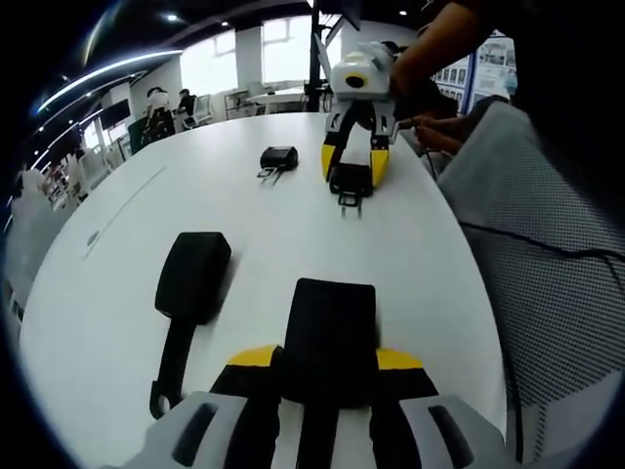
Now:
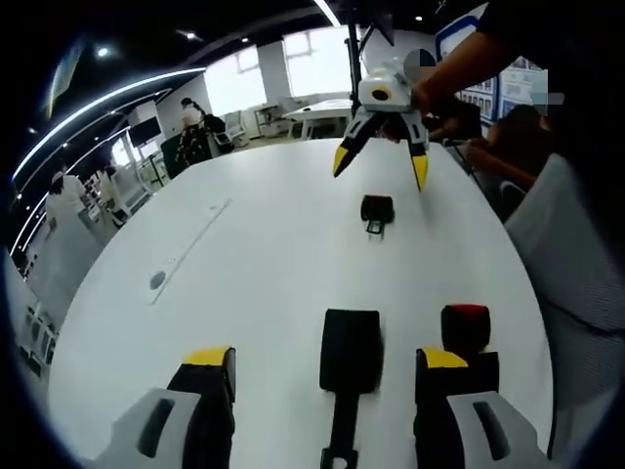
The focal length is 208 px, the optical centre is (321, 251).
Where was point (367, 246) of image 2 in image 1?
[257, 190]
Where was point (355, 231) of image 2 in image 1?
[253, 179]
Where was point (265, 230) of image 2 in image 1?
[180, 185]
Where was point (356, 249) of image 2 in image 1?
[246, 192]
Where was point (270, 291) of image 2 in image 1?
[163, 231]
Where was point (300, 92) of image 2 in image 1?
[271, 78]
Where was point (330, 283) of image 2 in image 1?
[210, 221]
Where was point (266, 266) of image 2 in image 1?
[168, 212]
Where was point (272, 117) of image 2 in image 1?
[241, 102]
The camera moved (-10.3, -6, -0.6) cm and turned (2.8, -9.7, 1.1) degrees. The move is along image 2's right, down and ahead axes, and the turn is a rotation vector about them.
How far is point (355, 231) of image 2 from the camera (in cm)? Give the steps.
Match in image 1: (253, 179)
Lens distortion: too large to triangulate
Estimated depth ≈ 30.3 cm
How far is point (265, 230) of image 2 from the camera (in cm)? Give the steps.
Match in image 1: (180, 185)
Lens distortion: too large to triangulate
Estimated depth ≈ 33.9 cm
